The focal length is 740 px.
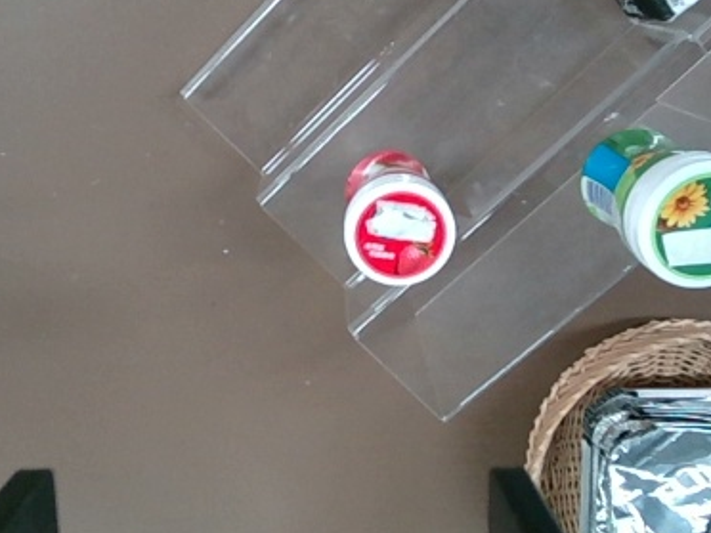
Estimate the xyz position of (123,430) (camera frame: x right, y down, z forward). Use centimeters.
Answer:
(-18.9, 13.3, 59.8)

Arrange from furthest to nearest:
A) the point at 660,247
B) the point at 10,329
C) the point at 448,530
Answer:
the point at 448,530
the point at 10,329
the point at 660,247

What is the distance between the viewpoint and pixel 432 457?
0.612 metres

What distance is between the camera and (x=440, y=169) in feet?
1.706

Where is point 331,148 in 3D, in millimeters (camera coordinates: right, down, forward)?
(-15, -73, 448)

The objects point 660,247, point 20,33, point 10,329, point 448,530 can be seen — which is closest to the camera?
point 660,247

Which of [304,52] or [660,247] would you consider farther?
[304,52]

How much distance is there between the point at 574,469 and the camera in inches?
22.05

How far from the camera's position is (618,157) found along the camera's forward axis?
13.76 inches

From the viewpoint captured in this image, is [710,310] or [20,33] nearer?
[20,33]

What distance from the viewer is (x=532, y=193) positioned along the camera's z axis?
488 mm

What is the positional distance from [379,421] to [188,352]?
16.1cm

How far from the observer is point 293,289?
558 millimetres

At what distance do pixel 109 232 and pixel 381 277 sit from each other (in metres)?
0.258

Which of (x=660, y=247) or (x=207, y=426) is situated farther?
(x=207, y=426)

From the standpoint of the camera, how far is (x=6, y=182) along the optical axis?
1.714ft

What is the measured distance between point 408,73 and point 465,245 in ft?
0.409

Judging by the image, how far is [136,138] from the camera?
0.514m

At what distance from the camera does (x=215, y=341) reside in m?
0.571

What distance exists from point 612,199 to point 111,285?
0.372m

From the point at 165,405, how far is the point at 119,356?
0.055 m

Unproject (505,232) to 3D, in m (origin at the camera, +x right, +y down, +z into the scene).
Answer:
(0.094, -0.022, 0.467)

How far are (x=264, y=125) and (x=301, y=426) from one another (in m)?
0.245
